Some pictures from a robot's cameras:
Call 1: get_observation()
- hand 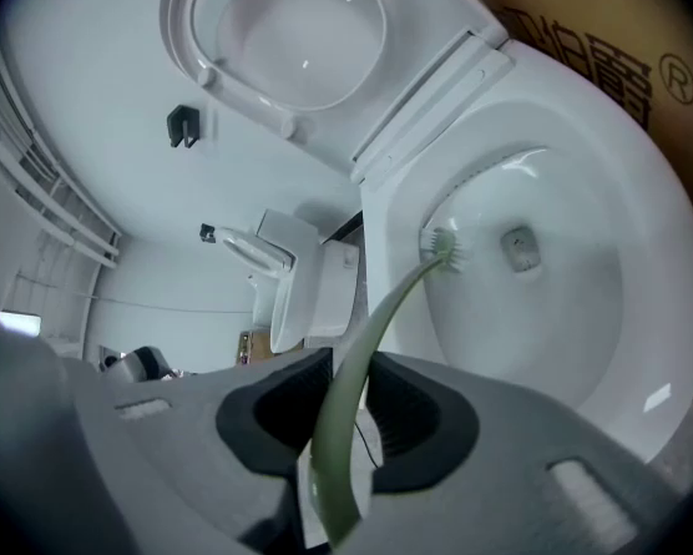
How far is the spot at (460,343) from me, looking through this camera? around 0.8 ft
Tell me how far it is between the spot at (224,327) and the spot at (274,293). around 3.4 ft
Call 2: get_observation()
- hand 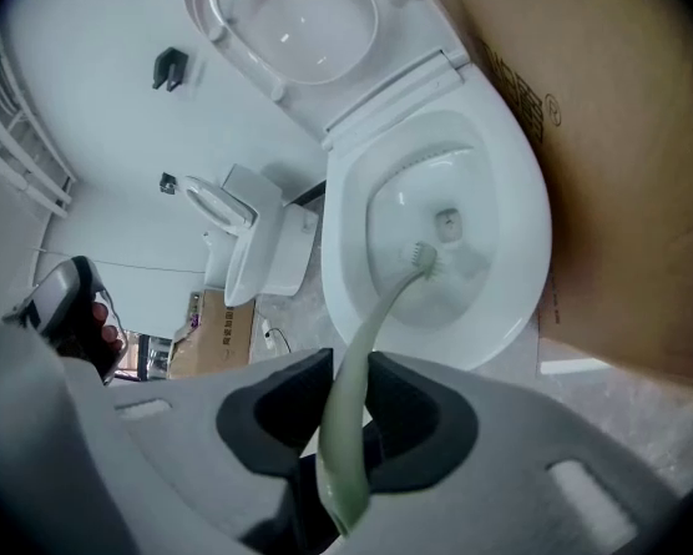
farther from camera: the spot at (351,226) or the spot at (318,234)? the spot at (318,234)
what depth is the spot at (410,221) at around 1.5 ft
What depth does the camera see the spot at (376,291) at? around 1.1 ft
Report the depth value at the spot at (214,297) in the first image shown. around 7.5 ft
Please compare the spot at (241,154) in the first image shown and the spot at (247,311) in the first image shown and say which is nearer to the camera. the spot at (241,154) in the first image shown
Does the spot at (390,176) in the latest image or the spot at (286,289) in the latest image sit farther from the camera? the spot at (286,289) in the latest image
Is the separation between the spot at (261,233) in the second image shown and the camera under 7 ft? yes
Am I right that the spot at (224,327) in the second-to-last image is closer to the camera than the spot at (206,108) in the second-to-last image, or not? no
